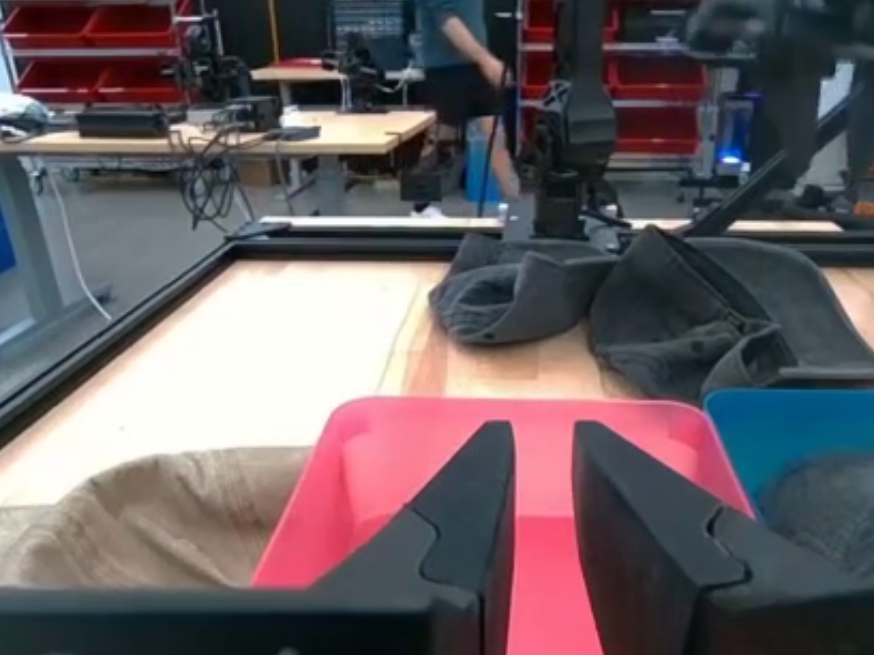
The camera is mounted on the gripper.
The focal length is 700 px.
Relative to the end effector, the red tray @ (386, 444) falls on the left.
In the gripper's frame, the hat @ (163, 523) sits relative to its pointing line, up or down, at 14.0 cm down.
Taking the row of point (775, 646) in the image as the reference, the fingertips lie above it.
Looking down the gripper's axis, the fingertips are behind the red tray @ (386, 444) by 22.4 cm.
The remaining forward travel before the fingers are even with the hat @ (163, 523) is 18.2 cm.
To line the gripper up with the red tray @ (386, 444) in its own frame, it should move 6.1 cm left and 12.0 cm down.
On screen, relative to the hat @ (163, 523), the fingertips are higher.
